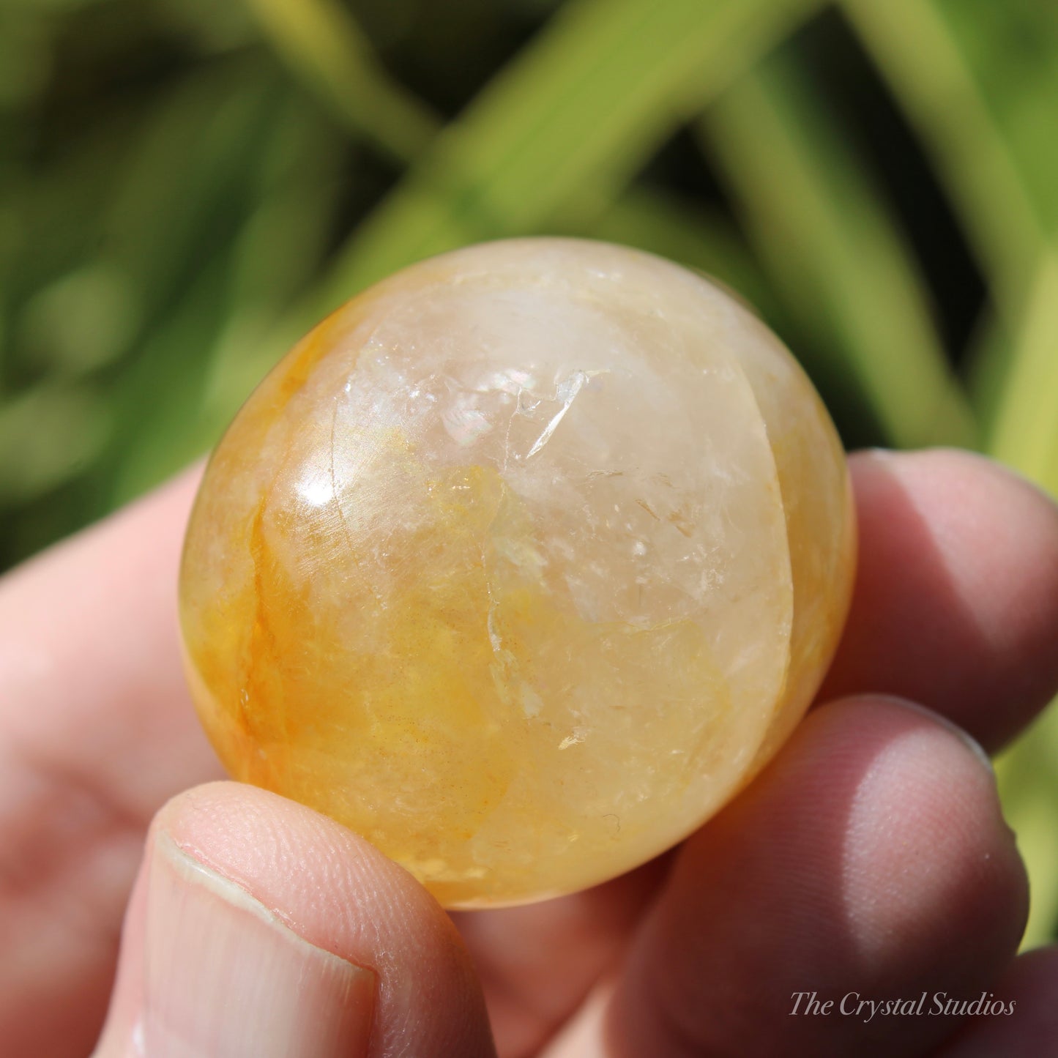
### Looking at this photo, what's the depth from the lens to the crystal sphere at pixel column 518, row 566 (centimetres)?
The camera is 8.2cm from the crystal sphere at pixel column 518, row 566.

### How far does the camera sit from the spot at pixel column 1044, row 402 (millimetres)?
I'd say 121mm.

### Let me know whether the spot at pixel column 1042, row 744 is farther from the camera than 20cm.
nope

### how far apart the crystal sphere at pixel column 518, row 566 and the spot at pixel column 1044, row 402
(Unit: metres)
Close to 0.055m.

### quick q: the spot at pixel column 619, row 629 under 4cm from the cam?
nope

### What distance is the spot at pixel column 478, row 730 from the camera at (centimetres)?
I'd estimate 8.2cm.

